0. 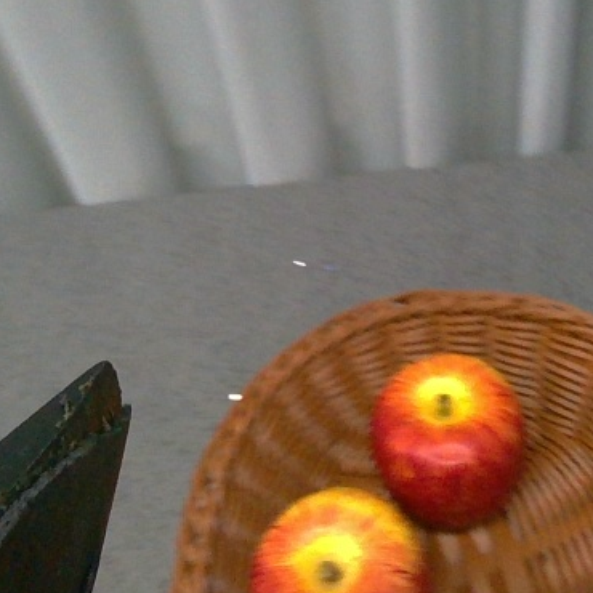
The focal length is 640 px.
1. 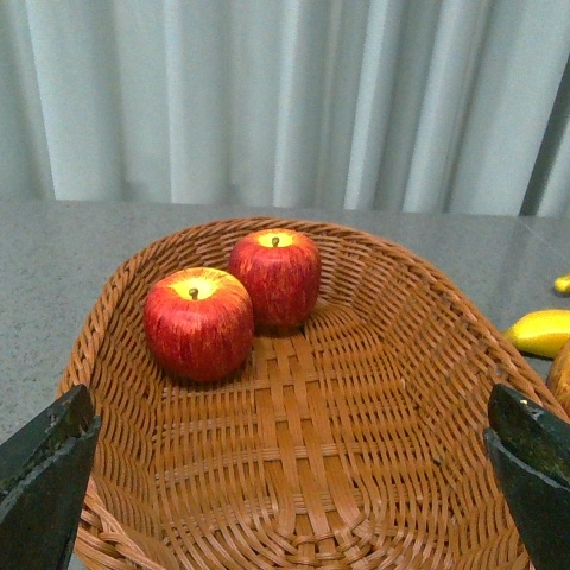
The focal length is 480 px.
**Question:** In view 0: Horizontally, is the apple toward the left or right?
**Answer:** right

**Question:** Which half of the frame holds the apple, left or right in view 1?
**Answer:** left

